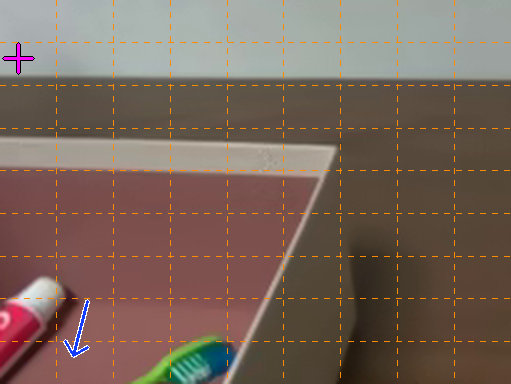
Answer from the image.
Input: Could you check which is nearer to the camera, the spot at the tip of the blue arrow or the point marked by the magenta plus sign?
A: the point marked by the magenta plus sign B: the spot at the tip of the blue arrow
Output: B
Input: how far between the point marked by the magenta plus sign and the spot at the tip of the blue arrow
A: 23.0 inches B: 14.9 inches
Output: B
